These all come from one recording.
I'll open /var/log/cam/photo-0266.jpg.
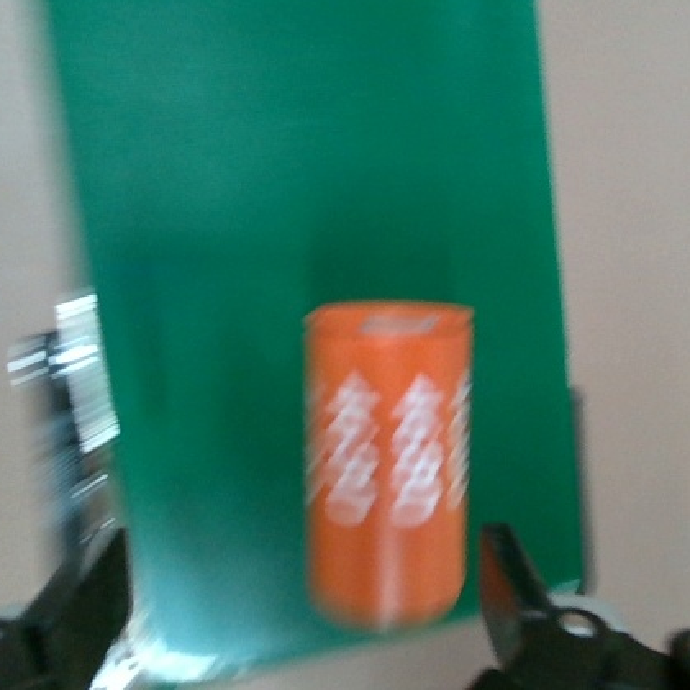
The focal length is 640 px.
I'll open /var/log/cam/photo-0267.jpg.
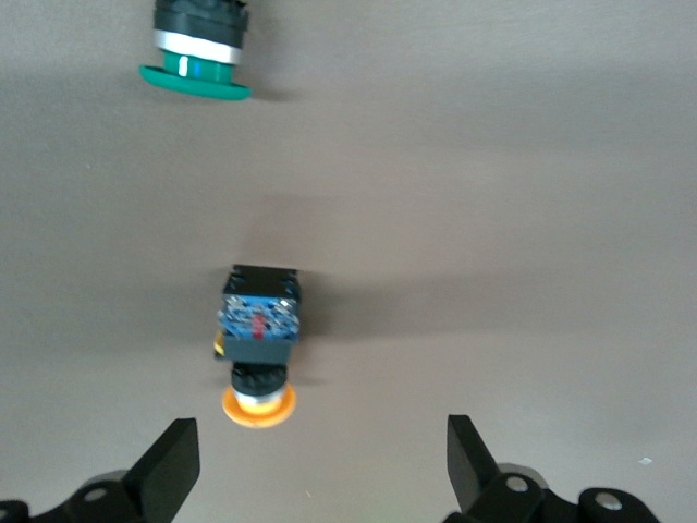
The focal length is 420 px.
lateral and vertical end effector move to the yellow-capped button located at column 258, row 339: 3 cm left / 3 cm up
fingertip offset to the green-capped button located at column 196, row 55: 4 cm left / 13 cm up / 1 cm back
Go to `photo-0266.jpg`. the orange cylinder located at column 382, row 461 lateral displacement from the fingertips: 2 cm right
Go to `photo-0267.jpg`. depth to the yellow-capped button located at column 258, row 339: 20 cm
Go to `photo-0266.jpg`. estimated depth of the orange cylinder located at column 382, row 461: 16 cm
